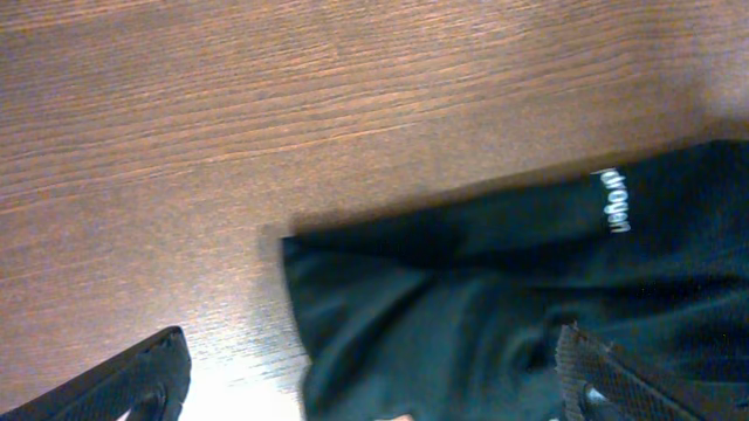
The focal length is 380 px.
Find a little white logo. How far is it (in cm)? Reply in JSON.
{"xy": [618, 201], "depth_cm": 26.3}
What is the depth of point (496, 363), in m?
0.252
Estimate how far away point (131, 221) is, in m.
0.258
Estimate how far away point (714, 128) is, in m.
0.269
